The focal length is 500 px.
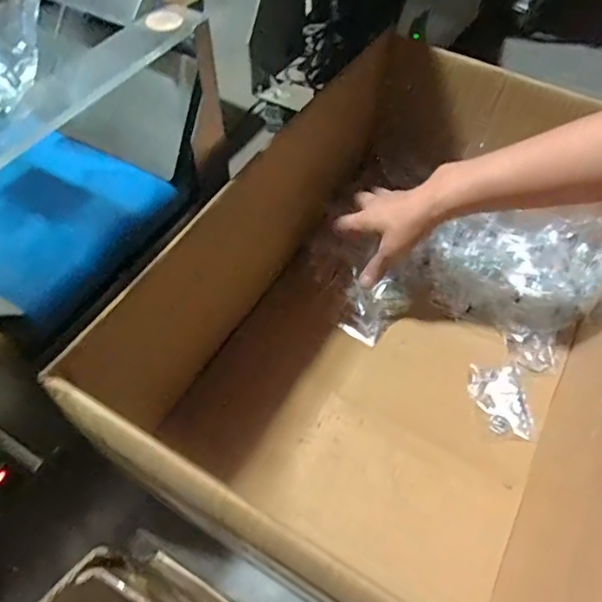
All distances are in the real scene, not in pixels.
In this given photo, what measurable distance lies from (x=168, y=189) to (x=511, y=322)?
17.01 inches

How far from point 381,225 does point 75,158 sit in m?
0.298

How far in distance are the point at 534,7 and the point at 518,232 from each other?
26.68 inches

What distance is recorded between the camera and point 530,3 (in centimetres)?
102.6

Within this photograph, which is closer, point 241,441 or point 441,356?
point 241,441

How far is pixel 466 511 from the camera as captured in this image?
1.659 ft

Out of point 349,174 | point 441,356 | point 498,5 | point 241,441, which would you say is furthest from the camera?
point 498,5

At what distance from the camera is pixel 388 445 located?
0.546m

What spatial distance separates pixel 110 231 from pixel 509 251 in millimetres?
490

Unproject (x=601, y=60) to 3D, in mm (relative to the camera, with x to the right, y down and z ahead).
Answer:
(635, -509, 1055)

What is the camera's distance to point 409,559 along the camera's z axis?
1.572 feet

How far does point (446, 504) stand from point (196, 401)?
0.277 meters

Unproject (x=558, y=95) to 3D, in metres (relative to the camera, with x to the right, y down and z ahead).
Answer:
(0.281, -0.224, 0.545)

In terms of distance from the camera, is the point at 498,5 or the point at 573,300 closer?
the point at 573,300

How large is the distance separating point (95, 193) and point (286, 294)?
0.273 meters

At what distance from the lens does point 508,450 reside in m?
0.538

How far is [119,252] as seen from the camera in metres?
0.406

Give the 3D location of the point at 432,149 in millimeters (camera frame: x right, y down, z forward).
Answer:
(184, -213, 701)

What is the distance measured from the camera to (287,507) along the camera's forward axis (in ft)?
1.614

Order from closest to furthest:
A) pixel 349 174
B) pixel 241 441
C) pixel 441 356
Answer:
pixel 241 441, pixel 441 356, pixel 349 174

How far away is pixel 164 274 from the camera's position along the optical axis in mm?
575

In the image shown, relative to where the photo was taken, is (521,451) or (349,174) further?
(349,174)

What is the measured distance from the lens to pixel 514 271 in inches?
25.36
